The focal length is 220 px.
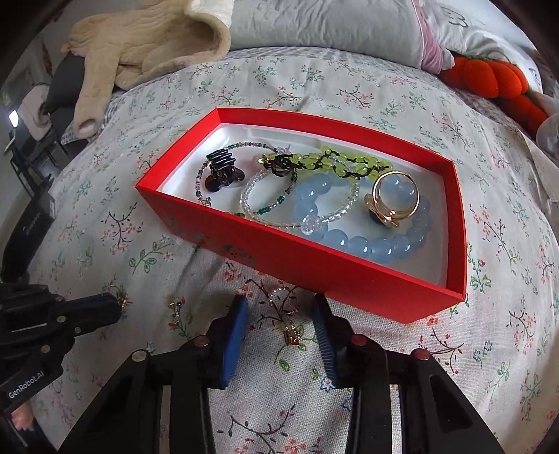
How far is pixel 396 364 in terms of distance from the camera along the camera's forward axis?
66 millimetres

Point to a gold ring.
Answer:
(394, 199)

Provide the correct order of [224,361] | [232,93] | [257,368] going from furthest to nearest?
[232,93] → [257,368] → [224,361]

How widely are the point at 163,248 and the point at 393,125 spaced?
30.2 cm

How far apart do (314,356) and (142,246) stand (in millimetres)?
156

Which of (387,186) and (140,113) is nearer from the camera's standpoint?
(387,186)

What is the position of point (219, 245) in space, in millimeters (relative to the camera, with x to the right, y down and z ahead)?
(-36, 0, 125)

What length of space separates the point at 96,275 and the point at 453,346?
0.951 ft

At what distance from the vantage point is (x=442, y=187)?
0.335 ft

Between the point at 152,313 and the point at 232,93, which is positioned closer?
the point at 152,313

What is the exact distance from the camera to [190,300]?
5.19 inches

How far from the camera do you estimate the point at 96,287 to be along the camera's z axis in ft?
0.46

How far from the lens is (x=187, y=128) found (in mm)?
250

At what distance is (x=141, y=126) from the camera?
28.5 cm

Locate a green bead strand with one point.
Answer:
[332, 162]

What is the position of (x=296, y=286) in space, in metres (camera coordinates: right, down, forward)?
(0.010, 0.024, 0.126)

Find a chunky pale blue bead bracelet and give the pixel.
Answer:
[349,237]

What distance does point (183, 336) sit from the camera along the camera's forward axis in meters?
0.12

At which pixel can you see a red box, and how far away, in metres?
(314,269), 0.093 metres

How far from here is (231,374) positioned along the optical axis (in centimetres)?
7.1

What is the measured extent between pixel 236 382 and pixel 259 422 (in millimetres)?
27
